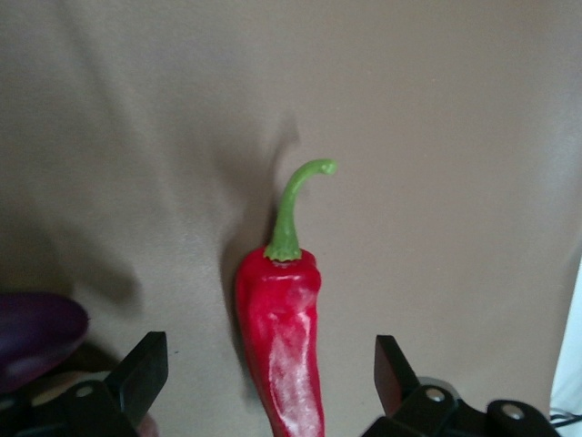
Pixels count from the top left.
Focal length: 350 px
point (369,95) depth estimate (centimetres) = 18
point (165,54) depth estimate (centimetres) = 13
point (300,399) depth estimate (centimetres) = 18
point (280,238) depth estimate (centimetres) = 17
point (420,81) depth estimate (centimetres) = 19
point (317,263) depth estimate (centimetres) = 20
